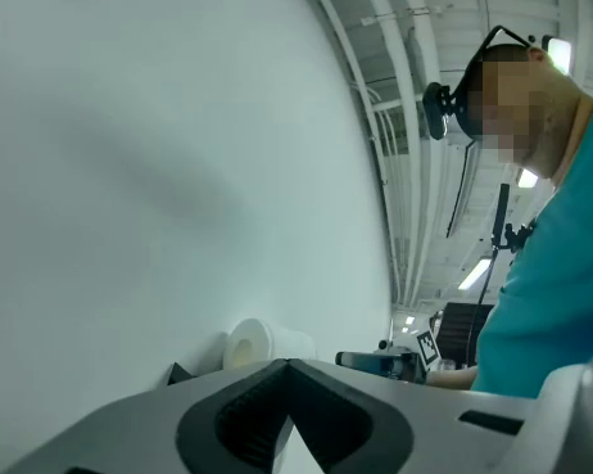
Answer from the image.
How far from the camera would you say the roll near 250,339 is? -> About 0.199 m.
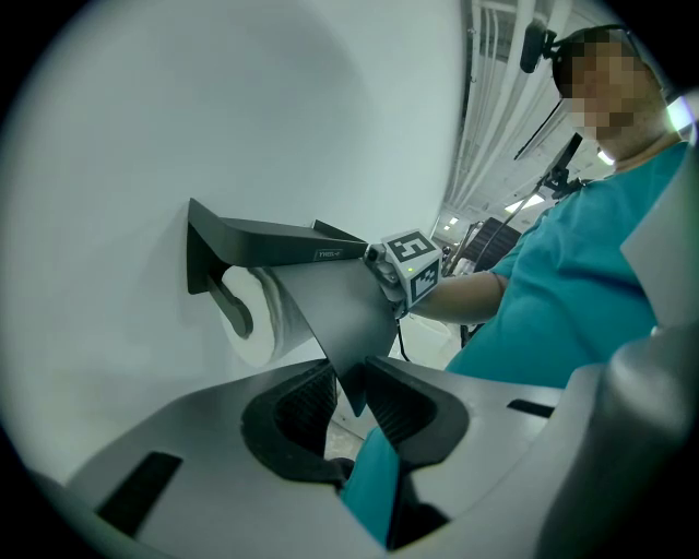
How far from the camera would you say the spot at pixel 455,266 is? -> About 4.104 m.
